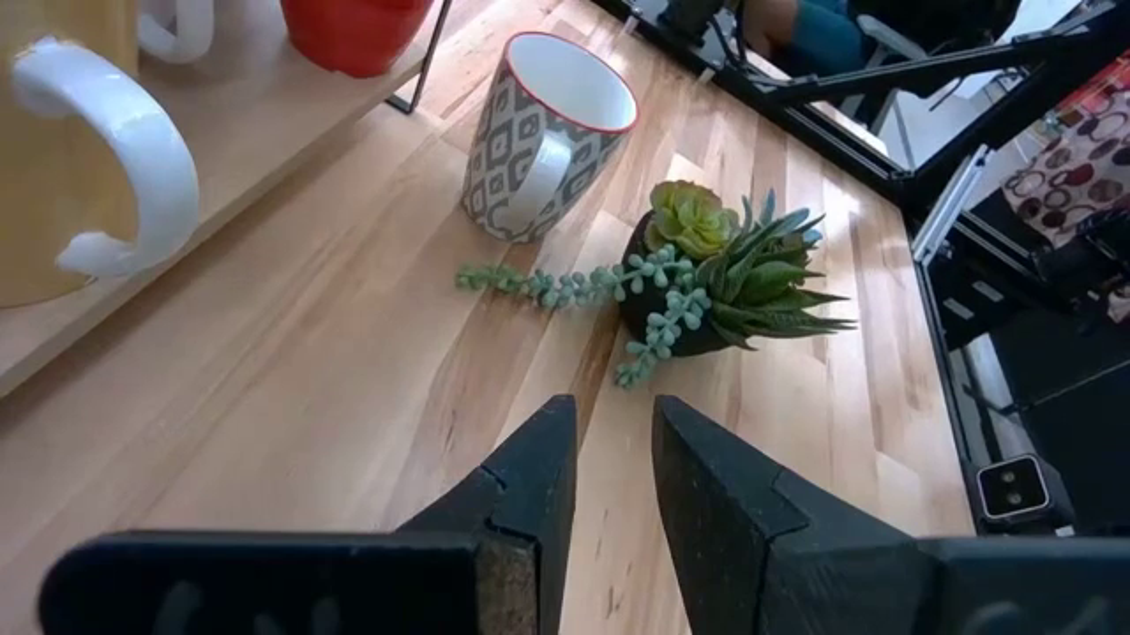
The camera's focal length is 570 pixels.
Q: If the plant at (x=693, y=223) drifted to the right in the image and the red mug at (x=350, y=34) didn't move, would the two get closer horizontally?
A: no
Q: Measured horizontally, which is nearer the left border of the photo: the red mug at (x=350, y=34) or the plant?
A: the red mug
